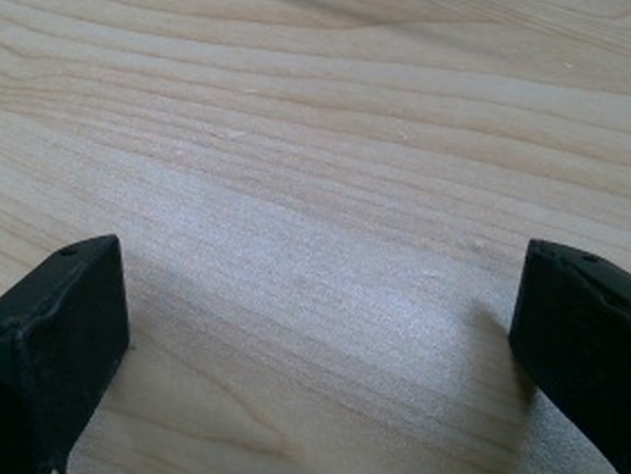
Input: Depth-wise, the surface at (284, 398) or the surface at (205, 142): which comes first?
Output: The surface at (284, 398).
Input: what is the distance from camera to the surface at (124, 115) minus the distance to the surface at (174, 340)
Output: Approximately 27 mm.
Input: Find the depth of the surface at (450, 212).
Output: Approximately 119 mm.
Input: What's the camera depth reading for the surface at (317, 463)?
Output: Approximately 90 mm.
